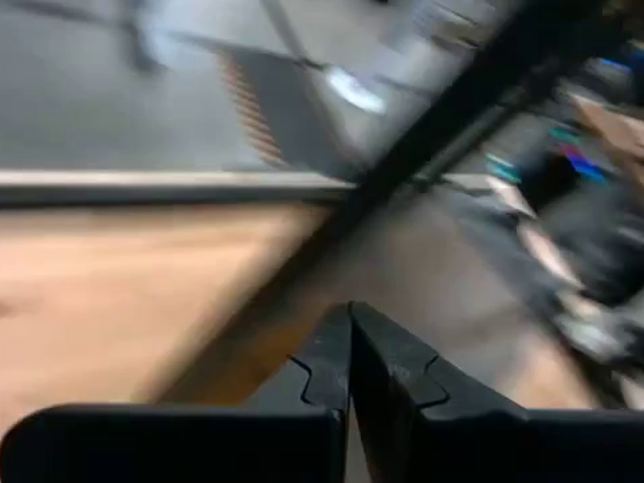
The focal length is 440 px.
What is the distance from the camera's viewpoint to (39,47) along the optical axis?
4.889 feet

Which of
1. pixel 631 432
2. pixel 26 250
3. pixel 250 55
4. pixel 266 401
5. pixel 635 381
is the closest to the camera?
pixel 631 432

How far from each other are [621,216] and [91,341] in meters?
2.408

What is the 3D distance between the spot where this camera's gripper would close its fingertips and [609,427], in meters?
0.077

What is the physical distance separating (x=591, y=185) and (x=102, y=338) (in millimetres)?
2324

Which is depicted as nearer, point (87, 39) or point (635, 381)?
point (635, 381)

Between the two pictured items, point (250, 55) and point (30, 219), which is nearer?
point (30, 219)

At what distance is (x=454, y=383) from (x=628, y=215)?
2.506 metres

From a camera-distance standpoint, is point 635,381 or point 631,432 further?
point 635,381

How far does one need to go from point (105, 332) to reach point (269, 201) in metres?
0.249

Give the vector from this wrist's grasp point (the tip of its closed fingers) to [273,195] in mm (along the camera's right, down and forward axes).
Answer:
(-67, -77, 429)

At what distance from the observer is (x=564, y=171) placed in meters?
2.214

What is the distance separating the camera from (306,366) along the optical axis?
0.070m

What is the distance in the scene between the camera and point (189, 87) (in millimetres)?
1791

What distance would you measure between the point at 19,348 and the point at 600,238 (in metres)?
2.480

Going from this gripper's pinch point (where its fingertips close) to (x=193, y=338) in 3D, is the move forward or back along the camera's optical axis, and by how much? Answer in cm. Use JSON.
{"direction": "forward", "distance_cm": 28.5}

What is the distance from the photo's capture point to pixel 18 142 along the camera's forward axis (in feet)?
4.145

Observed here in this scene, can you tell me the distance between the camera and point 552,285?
2.344 ft

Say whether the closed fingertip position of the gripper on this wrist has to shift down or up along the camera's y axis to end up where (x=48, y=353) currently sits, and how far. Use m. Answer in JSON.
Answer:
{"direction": "down", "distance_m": 0.067}

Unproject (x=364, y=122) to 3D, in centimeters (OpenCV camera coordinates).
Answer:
(22.6, -64.1, 236.5)

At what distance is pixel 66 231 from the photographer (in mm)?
383

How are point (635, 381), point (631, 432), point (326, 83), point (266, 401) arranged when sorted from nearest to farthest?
point (631, 432), point (266, 401), point (635, 381), point (326, 83)

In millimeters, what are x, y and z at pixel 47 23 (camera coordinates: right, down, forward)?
(-1022, -812, 1569)

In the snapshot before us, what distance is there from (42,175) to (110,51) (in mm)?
1553

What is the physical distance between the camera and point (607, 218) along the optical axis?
84.85 inches

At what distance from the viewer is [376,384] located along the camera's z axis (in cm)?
7.9

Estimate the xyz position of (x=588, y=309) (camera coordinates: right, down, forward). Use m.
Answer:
(0.469, 0.120, 0.779)
